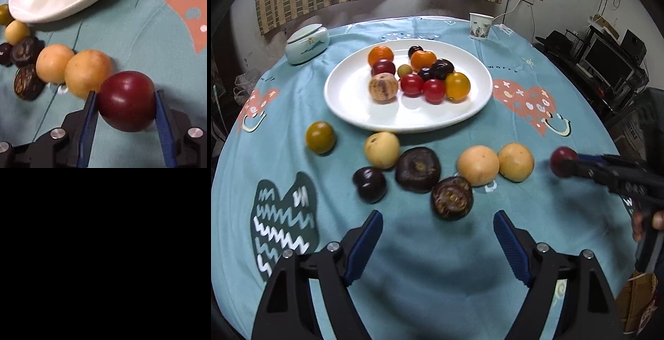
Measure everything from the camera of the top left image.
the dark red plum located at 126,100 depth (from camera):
0.11 meters.
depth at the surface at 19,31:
0.24 meters.
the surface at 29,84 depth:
0.21 meters.
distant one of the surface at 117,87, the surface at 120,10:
The surface at 120,10.
